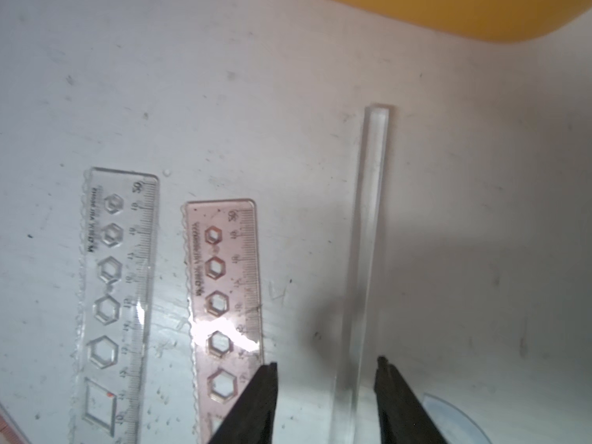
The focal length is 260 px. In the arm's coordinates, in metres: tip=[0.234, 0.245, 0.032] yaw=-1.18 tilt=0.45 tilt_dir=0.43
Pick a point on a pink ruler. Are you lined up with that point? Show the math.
Pink ruler: pixel (227, 299)
Going straight down, the gripper lands at: (325, 347)
Error right in the picture ≈ -0.045 m
Error up in the picture ≈ 0.020 m
Picture right, in the arm's axes = (cos(yaw), sin(yaw)) = (cos(-1.18), sin(-1.18)) = (0.381, -0.925)
Picture up, in the arm's axes = (-sin(yaw), cos(yaw)) = (0.925, 0.381)
Move = error right × picture right + error up × picture up = -0.045 × (0.381, -0.925) + 0.020 × (0.925, 0.381) = (0.001, 0.049) m
New position = tip + move = (0.234, 0.245) + (0.001, 0.049) = (0.235, 0.294) m
Distance to move = √(0.001² + 0.049²) = 0.049 m
Lined up (within 0.02 m)? 0.049 ≥ 0.02, so no
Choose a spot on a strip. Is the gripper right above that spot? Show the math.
Strip: pixel (371, 238)
Going straight down, the gripper lands at: (325, 347)
Error right in the picture ≈ 0.019 m
Error up in the picture ≈ 0.045 m
Picture right, in the arm's axes = (cos(yaw), sin(yaw)) = (cos(-1.18), sin(-1.18)) = (0.381, -0.925)
Picture up, in the arm's axes = (-sin(yaw), cos(yaw)) = (0.925, 0.381)
Move = error right × picture right + error up × picture up = 0.019 × (0.381, -0.925) + 0.045 × (0.925, 0.381) = (0.049, 0.000) m
New position = tip + move = (0.234, 0.245) + (0.049, 0.000) = (0.283, 0.245) m
Distance to move = √(0.049² + 0.000²) = 0.049 m
Lined up (within 0.02 m)? 0.049 ≥ 0.02, so no
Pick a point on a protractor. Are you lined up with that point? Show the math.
Protractor: pixel (460, 426)
Going straight down, the gripper lands at: (325, 347)
Error right in the picture ≈ 0.060 m
Error up in the picture ≈ -0.035 m
Picture right, in the arm's axes = (cos(yaw), sin(yaw)) = (cos(-1.18), sin(-1.18)) = (0.381, -0.925)
Picture up, in the arm's axes = (-sin(yaw), cos(yaw)) = (0.925, 0.381)
Move = error right × picture right + error up × picture up = 0.060 × (0.381, -0.925) + (-0.035) × (0.925, 0.381) = (-0.010, -0.069) m
New position = tip + move = (0.234, 0.245) + (-0.010, -0.069) = (0.224, 0.176) m
Distance to move = √((-0.010)² + (-0.069)²) = 0.070 m
Lined up (within 0.02 m)? 0.070 ≥ 0.02, so no
